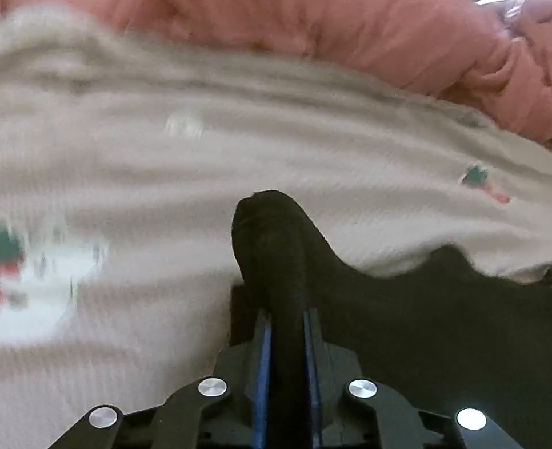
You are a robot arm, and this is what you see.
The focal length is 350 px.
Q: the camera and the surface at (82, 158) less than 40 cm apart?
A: yes
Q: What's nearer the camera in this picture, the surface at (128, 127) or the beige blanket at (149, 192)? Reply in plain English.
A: Looking at the surface at (128, 127) and the beige blanket at (149, 192), what sits nearer the lens is the beige blanket at (149, 192).
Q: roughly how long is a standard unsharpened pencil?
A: About 19 cm
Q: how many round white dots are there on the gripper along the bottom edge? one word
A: Four
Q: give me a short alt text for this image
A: A gripper holds up a fold of dark fabric over a pale printed cloth.
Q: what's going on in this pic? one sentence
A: A gripper at the bottom of the frame is pinching a piece of black cloth that lies on a light-coloured printed sheet, with bunched pinkish fabric behind it.
